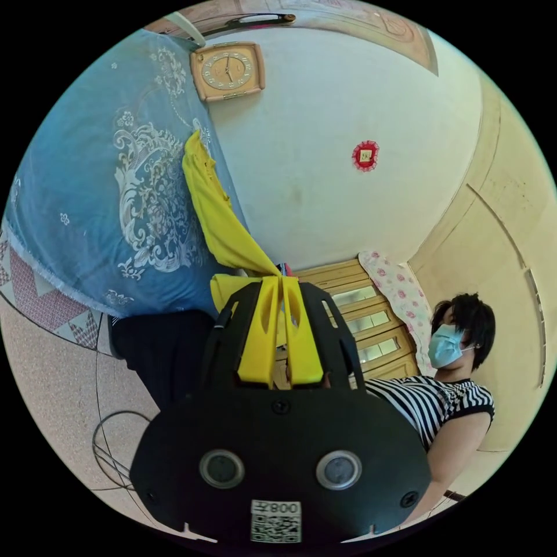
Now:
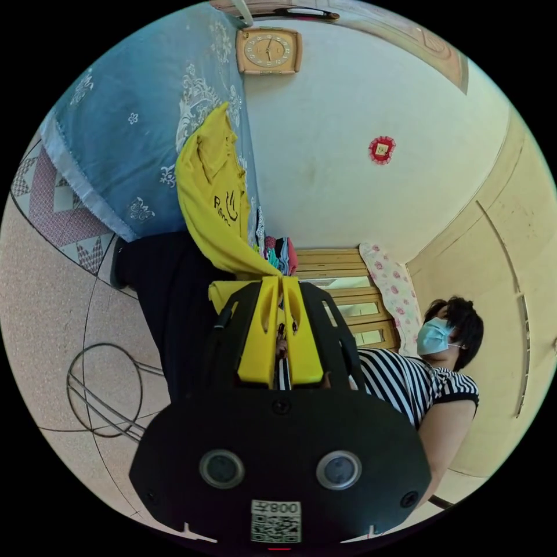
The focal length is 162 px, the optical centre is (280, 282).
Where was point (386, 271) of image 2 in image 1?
[390, 276]
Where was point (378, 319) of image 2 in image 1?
[390, 328]
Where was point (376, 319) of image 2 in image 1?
[389, 328]
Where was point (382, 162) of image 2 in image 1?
[368, 169]
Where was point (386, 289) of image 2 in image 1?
[393, 295]
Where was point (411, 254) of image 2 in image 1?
[411, 251]
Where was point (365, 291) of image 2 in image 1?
[373, 301]
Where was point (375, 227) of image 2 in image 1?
[371, 234]
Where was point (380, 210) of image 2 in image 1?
[373, 217]
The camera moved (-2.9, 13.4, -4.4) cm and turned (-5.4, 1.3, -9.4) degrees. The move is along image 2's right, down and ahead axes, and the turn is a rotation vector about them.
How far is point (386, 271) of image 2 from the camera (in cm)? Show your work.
Same point in image 1: (390, 276)
Lens distortion: too large to triangulate
Depth ≈ 196.1 cm
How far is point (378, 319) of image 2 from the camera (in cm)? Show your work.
Same point in image 1: (390, 328)
Lens distortion: too large to triangulate
Depth ≈ 178.0 cm
